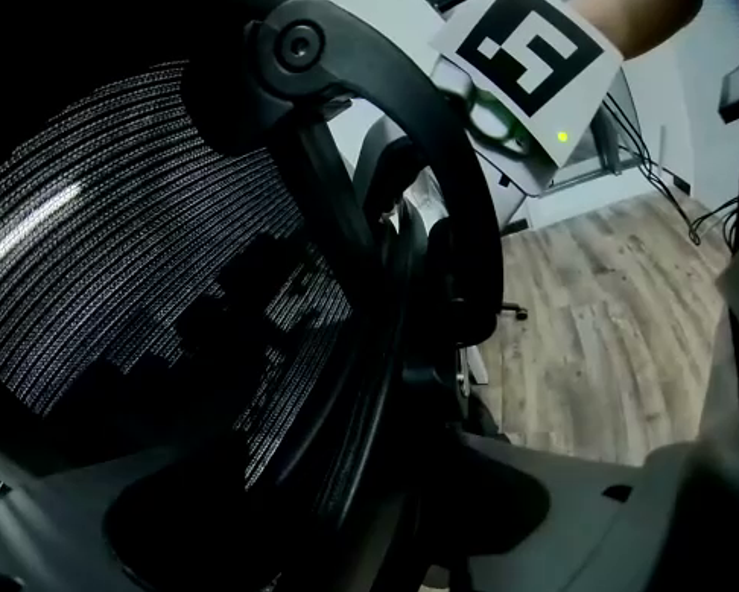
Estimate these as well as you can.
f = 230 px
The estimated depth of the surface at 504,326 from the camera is 128.2 centimetres.
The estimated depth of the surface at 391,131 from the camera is 14.5 centimetres.
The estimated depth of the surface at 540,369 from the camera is 98.9 centimetres.
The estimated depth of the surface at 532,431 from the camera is 80.9 centimetres.
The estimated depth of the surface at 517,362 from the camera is 108.4 centimetres.
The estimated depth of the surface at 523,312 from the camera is 125.2 centimetres.
